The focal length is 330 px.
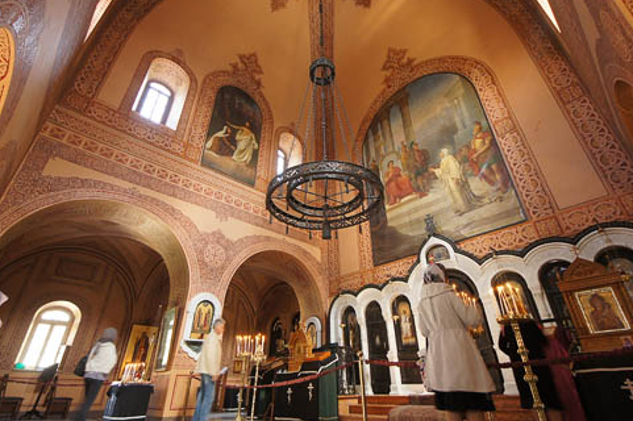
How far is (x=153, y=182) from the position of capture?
7.62 meters

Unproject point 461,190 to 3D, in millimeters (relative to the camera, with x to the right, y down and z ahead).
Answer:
(3662, -541, 8174)

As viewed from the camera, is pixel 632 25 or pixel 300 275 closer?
pixel 632 25

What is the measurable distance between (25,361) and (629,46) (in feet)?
51.6

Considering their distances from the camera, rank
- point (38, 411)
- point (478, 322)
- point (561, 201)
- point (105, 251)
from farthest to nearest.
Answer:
1. point (105, 251)
2. point (38, 411)
3. point (561, 201)
4. point (478, 322)

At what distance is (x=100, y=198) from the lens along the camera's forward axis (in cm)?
667

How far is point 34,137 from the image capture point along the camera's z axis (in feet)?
19.6

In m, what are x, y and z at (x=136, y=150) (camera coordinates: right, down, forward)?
(-4.08, -1.39, 7.60)

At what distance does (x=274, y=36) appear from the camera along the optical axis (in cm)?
1035

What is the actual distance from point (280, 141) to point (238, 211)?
358 cm

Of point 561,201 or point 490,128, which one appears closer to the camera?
point 561,201

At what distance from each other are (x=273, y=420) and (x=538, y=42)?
10.4 m

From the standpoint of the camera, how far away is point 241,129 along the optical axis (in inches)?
402

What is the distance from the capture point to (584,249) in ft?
19.6

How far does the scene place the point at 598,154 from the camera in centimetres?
619

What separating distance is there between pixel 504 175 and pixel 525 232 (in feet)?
4.59

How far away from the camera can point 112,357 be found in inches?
216

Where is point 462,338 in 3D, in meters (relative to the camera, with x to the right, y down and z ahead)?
(1.06, 0.91, 2.41)

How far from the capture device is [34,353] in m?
11.1

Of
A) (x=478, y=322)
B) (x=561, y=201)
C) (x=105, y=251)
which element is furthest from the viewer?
(x=105, y=251)

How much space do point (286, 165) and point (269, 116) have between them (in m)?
1.75

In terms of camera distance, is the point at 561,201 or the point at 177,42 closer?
the point at 561,201

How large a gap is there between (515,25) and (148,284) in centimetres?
1447
